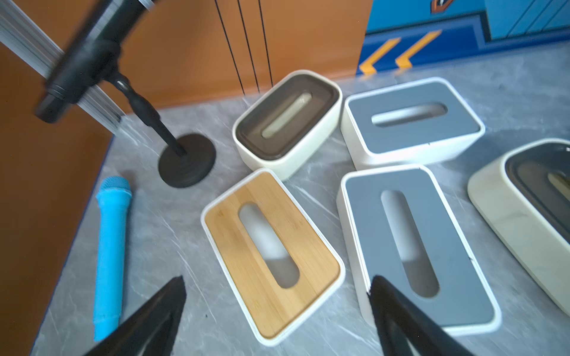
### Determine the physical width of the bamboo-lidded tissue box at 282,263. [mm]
127 mm.

